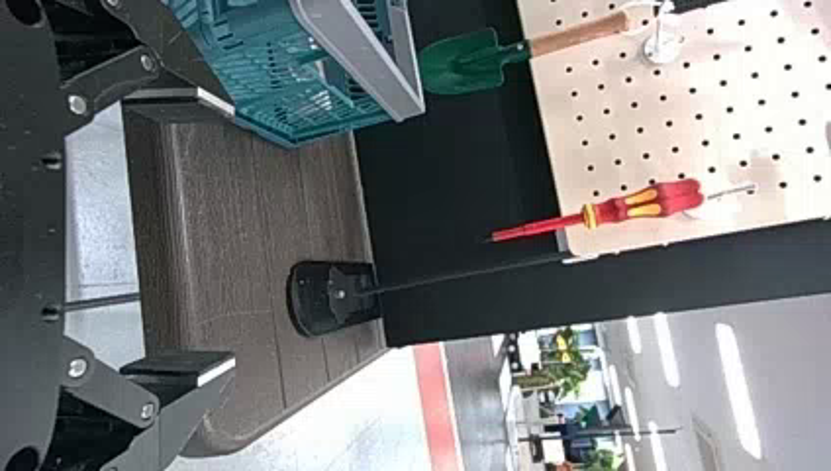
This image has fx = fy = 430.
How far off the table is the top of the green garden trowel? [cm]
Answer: Approximately 33.4 cm.
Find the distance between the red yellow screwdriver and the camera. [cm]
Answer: Approximately 36.4 cm.
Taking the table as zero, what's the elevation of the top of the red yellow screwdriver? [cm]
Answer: Approximately 36.5 cm.
